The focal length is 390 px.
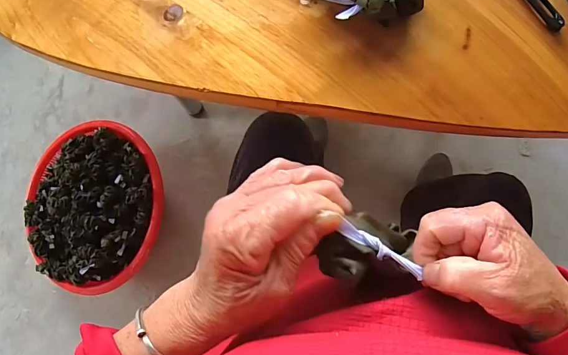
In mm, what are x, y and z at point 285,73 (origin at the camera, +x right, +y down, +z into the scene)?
(0, -72, 258)

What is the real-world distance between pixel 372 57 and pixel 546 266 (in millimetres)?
178

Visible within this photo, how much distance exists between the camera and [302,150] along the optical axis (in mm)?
643

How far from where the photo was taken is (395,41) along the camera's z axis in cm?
25.8

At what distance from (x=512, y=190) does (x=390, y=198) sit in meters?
0.451

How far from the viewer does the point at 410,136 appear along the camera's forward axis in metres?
0.957

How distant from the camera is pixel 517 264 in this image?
0.180m

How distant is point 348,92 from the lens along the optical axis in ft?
0.828

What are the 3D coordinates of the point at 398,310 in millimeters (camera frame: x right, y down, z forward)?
(71, 81, 220)

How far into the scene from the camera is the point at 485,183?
1.801 feet

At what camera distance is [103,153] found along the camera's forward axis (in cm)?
88.6

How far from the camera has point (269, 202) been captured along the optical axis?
7.99 inches

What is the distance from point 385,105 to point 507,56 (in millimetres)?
111

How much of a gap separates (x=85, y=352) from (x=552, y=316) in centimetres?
32.4

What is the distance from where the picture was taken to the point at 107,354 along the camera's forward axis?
0.754 feet

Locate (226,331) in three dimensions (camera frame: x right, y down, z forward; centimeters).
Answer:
(-3.6, 9.1, 21.6)
